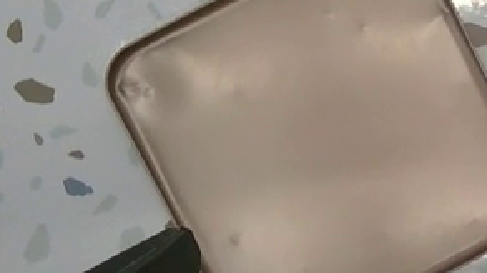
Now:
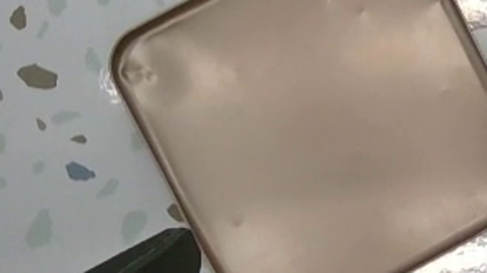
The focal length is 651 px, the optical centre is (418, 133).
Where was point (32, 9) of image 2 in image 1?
[28, 22]
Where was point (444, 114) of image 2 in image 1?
[446, 132]
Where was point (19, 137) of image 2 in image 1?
[16, 152]
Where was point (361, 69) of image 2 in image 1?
[361, 86]
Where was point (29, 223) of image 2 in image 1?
[27, 238]
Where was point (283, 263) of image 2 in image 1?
out of view
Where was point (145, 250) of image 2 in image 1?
on the gripper
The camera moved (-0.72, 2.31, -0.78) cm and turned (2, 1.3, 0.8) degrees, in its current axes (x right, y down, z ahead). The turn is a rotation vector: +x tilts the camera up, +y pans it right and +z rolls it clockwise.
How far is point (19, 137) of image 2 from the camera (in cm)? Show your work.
Same point in image 1: (16, 152)
Lens distortion: too large to triangulate
Depth by eye ≈ 34.6 cm
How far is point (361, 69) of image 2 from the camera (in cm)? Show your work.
Same point in image 1: (361, 86)
Lens distortion: small
Corrected for the turn = (361, 86) rotated by (-2, -1.3, -0.8) degrees = (346, 110)
Parallax in y = 110 - 69 = 41 px
Pixels from centre = 110 - 133 = -23 px
Depth = (focal length * move down - pixels from centre * move ahead) / parallax = (651 * 2.31 - (-23) * (-0.78)) / 41 = (1503.81 - 17.94) / 41 = 1485.87 / 41 = 36.2 cm
